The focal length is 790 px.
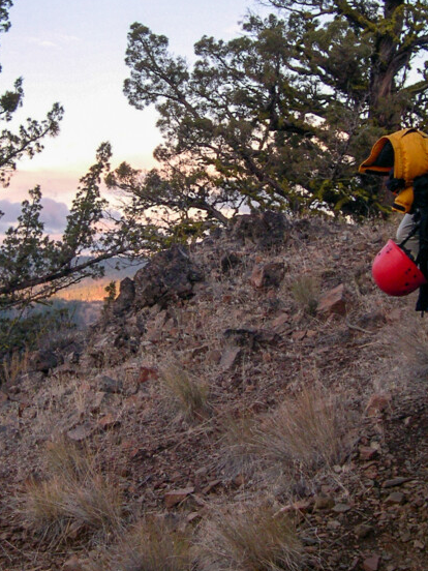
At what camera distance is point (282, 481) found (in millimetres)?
4587

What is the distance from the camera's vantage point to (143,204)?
57.1 ft

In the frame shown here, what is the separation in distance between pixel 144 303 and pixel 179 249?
40.9 inches

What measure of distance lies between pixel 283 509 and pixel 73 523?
1.43 meters

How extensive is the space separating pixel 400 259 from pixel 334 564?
1.45 metres

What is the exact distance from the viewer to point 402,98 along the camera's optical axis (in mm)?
16539

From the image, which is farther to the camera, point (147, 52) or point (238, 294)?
point (147, 52)

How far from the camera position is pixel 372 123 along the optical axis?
53.6 ft

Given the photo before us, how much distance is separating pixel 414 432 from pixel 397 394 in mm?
463

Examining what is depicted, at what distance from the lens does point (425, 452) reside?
461 cm

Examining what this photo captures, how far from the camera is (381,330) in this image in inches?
253

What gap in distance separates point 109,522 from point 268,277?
163 inches

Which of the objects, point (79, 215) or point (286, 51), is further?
point (286, 51)

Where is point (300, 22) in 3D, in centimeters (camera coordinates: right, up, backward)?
(207, 627, -1842)

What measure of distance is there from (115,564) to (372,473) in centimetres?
146

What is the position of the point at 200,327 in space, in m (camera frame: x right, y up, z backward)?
(-0.14, -0.41, -8.03)

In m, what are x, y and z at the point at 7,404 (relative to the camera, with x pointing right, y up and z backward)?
(-2.05, -1.17, -8.05)

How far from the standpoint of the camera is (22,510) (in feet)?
17.0

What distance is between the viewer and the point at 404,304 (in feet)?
21.9

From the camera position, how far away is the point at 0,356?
1102 cm

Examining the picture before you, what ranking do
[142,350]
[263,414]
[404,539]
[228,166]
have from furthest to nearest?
1. [228,166]
2. [142,350]
3. [263,414]
4. [404,539]

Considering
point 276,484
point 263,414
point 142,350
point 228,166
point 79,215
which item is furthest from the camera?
point 228,166

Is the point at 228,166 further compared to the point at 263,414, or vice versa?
the point at 228,166
